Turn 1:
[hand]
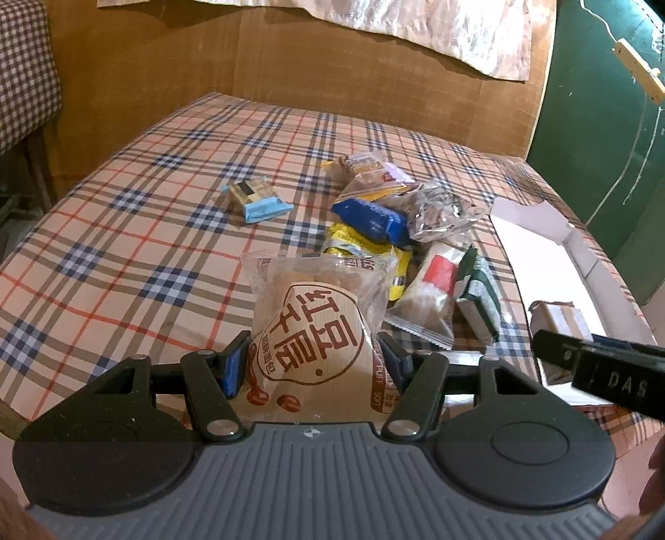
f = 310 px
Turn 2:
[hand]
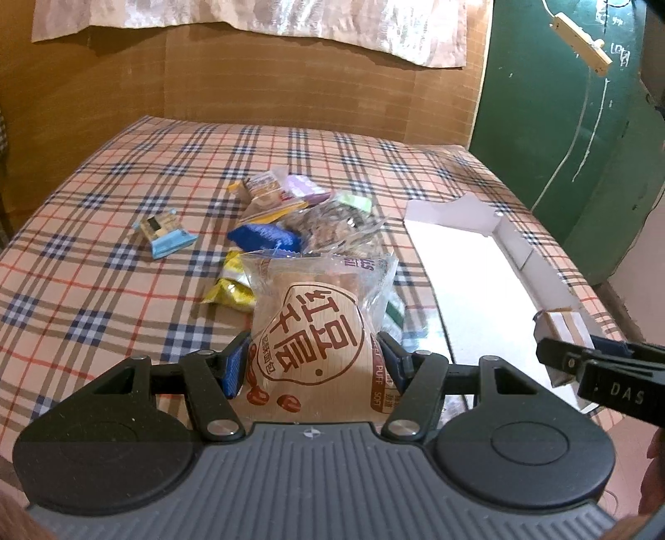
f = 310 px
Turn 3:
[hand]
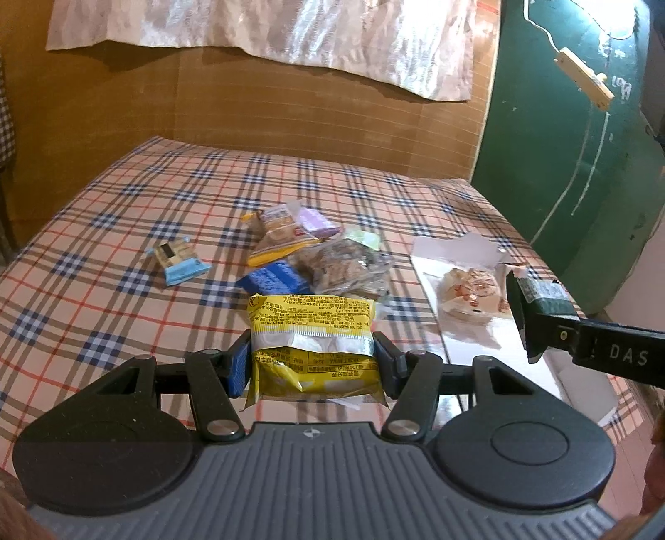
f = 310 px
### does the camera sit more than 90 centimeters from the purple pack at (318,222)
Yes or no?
No.

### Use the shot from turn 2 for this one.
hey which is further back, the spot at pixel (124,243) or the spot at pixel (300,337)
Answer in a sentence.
It would be the spot at pixel (124,243).

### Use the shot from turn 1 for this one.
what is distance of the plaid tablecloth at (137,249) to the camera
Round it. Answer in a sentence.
It's 24 centimeters away.

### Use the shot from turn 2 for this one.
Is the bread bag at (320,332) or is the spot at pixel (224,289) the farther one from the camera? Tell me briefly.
The spot at pixel (224,289), I'd say.

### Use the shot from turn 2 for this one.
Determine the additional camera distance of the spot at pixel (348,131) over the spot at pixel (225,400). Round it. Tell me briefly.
Roughly 79 centimeters.

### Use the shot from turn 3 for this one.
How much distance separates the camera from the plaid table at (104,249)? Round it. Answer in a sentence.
That's 31 centimeters.

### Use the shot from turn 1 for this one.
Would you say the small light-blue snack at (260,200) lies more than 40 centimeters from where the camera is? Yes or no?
No.

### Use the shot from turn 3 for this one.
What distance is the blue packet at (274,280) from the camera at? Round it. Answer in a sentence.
It's about 28 centimeters away.

